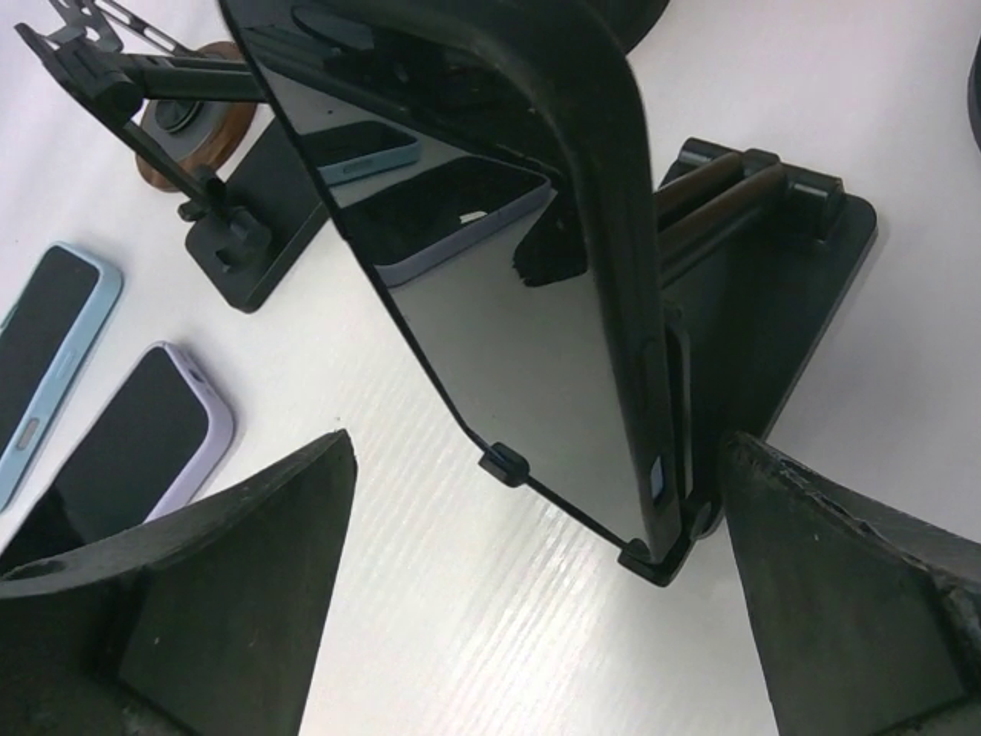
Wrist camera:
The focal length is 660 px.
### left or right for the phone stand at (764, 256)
right

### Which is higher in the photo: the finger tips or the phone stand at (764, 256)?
the phone stand at (764, 256)

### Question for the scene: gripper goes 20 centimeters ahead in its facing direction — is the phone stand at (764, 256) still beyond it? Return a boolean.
false

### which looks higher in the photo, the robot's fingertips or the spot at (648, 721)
the robot's fingertips

